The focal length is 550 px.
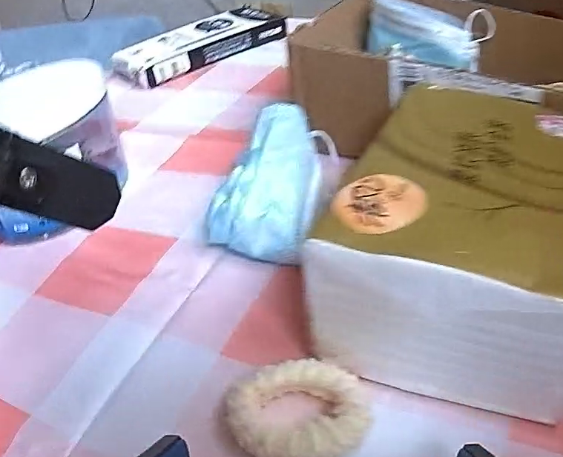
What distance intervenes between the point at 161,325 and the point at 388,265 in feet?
0.359

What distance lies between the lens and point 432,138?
20.5 centimetres

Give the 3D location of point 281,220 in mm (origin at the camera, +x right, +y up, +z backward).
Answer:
(0, 4, -238)

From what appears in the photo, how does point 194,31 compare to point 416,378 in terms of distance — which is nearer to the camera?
point 416,378

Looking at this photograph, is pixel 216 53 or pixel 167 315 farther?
pixel 216 53

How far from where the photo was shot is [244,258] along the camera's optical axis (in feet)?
0.831

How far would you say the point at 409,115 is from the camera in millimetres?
223

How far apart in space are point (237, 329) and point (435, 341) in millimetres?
84

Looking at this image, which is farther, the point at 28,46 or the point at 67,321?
the point at 28,46

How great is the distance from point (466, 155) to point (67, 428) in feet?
0.586

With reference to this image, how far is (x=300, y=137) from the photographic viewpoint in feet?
0.879

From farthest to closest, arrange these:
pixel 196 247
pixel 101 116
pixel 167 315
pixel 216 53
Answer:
pixel 216 53 → pixel 101 116 → pixel 196 247 → pixel 167 315

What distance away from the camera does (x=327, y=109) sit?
296mm

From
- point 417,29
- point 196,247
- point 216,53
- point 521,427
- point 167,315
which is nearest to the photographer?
point 521,427

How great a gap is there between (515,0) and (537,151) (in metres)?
1.136

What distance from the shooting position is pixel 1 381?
0.683 ft

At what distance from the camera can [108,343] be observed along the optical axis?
0.719 ft

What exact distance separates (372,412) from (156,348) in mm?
90

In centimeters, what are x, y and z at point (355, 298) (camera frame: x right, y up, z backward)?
(2.3, -2.2, -16.9)

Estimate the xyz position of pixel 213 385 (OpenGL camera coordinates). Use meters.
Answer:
(-0.026, -0.057, -0.197)

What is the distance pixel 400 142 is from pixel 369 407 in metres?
0.098

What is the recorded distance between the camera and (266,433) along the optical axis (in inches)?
6.67

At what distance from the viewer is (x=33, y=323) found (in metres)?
0.235
